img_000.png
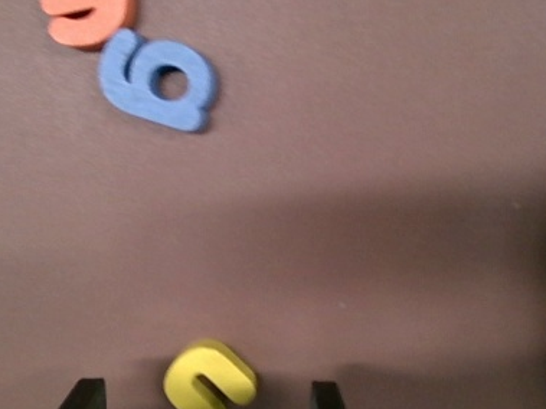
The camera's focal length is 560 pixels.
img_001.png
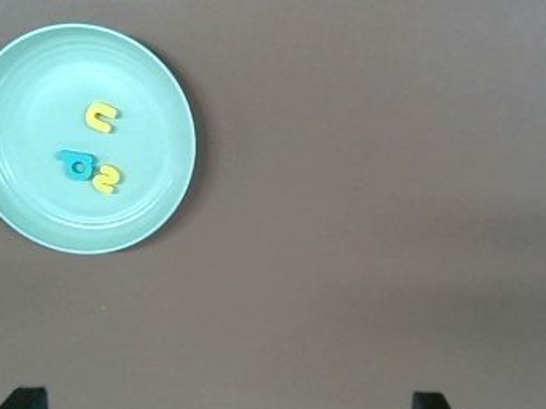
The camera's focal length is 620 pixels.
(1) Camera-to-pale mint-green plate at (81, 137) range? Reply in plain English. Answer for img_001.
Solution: About 21.4 inches.
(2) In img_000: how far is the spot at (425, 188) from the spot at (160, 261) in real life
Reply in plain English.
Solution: roughly 3.3 inches
